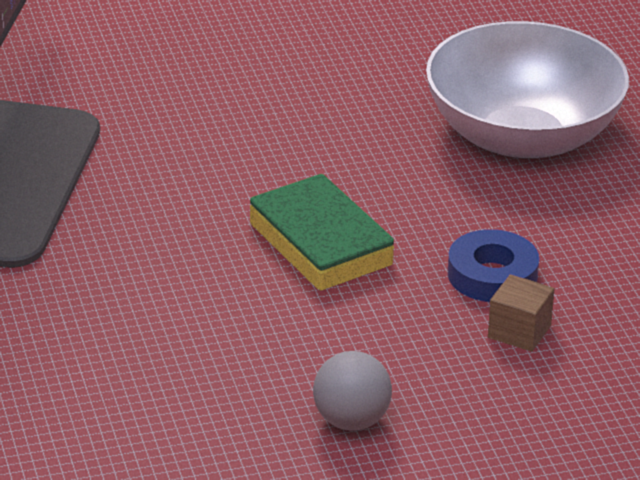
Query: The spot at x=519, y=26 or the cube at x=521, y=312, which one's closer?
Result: cube at x=521, y=312
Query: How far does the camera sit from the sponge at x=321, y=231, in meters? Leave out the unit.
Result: 1.99
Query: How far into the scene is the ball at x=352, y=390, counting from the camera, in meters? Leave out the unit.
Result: 1.80
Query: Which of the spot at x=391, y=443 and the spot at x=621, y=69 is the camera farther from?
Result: spot at x=621, y=69
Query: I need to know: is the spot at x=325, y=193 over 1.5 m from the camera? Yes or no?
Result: yes
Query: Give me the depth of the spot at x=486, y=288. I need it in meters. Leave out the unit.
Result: 1.95
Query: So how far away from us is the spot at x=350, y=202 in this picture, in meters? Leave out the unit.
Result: 2.02
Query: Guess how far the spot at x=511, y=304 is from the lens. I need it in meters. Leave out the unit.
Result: 1.90
